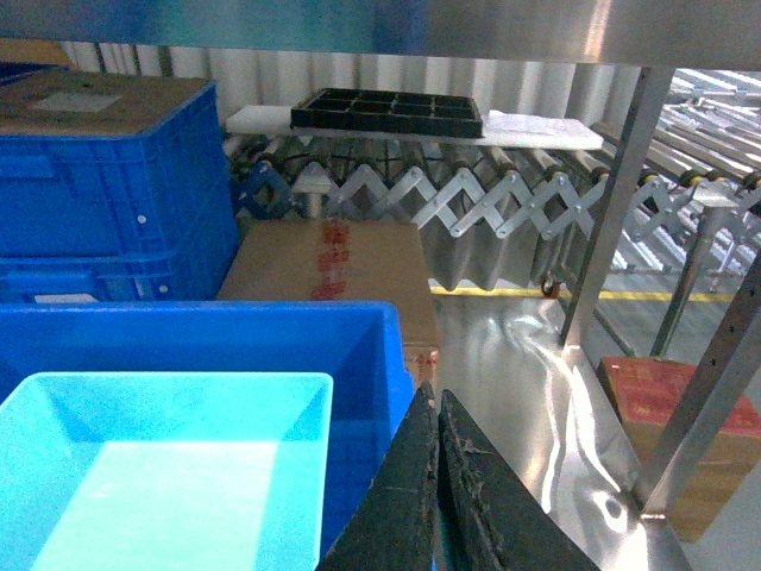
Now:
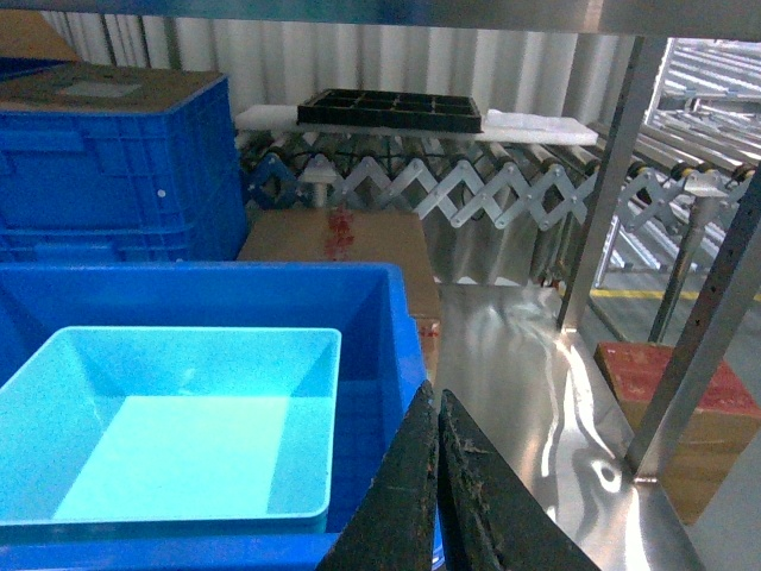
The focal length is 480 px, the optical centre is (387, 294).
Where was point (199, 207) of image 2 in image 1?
[183, 229]
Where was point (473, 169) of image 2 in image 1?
[474, 176]
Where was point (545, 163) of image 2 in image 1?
[548, 171]
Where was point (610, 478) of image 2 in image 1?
[615, 514]
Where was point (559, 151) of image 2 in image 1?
[563, 155]
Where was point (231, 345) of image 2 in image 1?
[215, 391]
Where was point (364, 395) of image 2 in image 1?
[357, 439]
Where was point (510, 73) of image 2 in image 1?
[512, 70]
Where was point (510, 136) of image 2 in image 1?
[512, 140]
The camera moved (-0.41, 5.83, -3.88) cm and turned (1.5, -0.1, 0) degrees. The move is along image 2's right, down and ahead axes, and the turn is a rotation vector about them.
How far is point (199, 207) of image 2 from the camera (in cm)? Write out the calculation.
Match in image 1: (183, 229)
Lens distortion: small
Corrected for the turn = (183, 229) rotated by (-1.5, 0.1, 0) degrees = (185, 242)
Parallax in y = 242 - 207 = 35 px
Pixels from centre = 242 - 294 = -52 px
Depth = (focal length * move down - pixels from centre * move ahead) / parallax = (480 * 5.83 - (-52) * (-3.88)) / 35 = (2798.4 - 201.76) / 35 = 2596.64 / 35 = 74.2 cm
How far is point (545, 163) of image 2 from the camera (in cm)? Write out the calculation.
Match in image 1: (548, 171)
Lens distortion: small
Corrected for the turn = (548, 171) rotated by (-1.5, 0.1, 0) degrees = (548, 184)
Parallax in y = 184 - 163 = 21 px
Pixels from centre = 184 - 294 = -110 px
Depth = (focal length * move down - pixels from centre * move ahead) / parallax = (480 * 5.83 - (-110) * (-3.88)) / 21 = (2798.4 - 426.8) / 21 = 2371.6 / 21 = 112.9 cm
